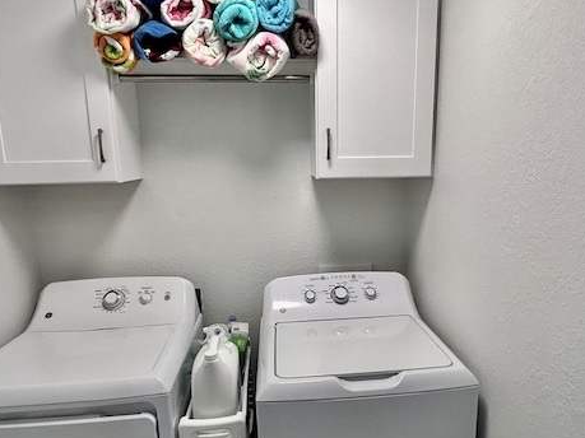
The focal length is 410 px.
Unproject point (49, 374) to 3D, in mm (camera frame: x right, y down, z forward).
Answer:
(-732, 475, 1272)

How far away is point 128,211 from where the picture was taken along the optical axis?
1.91 m

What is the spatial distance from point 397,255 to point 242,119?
3.24 ft

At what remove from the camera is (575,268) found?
863 mm

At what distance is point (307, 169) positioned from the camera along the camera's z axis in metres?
1.94

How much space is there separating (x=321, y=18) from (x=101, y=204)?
1.22 metres

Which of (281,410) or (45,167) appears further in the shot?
(45,167)

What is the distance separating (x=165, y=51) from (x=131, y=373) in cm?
107

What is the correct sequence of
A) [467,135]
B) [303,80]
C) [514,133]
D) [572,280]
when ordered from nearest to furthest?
1. [572,280]
2. [514,133]
3. [467,135]
4. [303,80]

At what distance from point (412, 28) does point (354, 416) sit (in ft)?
4.44

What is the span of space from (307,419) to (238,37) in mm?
1260

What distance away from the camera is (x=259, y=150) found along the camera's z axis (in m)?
1.92

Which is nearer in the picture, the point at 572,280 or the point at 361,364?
the point at 572,280

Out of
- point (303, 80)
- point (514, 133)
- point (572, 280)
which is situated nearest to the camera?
point (572, 280)

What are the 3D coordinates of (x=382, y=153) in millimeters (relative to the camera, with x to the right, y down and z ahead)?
(356, -253, 1607)

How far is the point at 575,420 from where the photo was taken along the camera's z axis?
0.87 meters

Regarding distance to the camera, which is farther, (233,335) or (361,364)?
(233,335)

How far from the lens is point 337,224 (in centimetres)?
199

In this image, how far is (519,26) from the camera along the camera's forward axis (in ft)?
3.49

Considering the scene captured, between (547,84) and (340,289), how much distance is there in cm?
107

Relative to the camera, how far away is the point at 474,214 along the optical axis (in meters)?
1.32

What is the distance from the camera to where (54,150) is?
1548mm

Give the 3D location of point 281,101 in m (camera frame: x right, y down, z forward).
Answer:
(-0.05, -0.52, 1.89)
